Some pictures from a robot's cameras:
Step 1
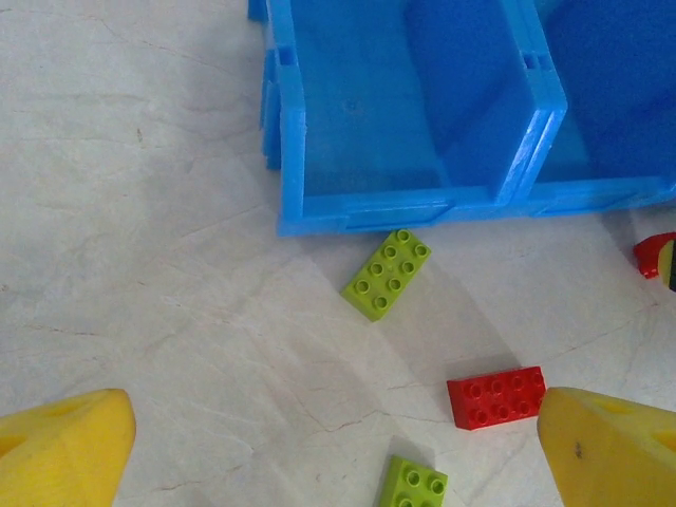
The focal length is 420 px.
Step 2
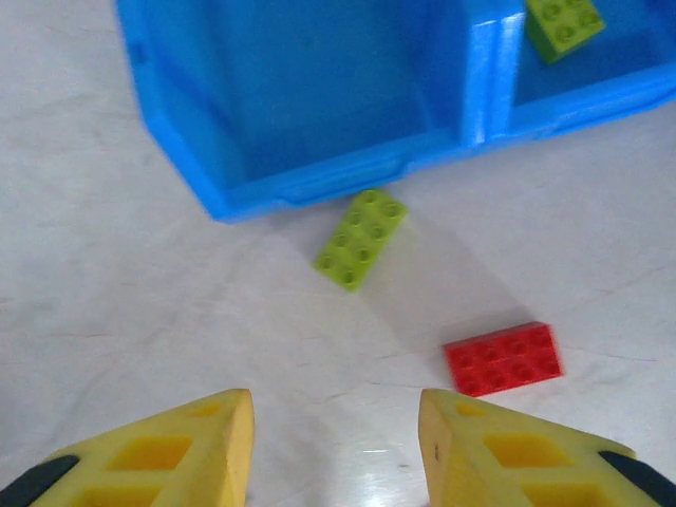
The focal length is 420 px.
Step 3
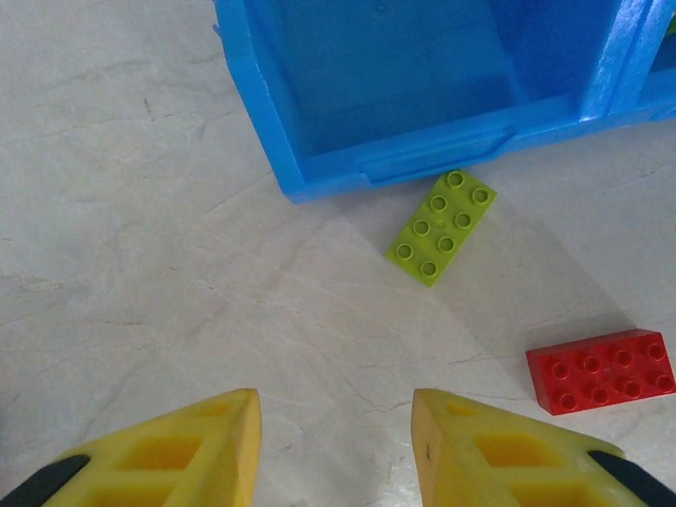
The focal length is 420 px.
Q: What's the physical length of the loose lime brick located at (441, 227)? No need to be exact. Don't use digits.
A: six centimetres
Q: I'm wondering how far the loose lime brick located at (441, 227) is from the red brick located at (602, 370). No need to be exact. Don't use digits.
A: eleven centimetres
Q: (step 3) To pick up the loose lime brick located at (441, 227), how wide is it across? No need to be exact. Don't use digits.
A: three centimetres
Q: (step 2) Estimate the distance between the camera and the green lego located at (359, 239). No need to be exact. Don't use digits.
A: twenty-six centimetres
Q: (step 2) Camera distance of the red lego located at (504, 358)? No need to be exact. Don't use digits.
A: twenty-five centimetres
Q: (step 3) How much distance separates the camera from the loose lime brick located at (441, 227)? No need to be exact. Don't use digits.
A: twenty-three centimetres
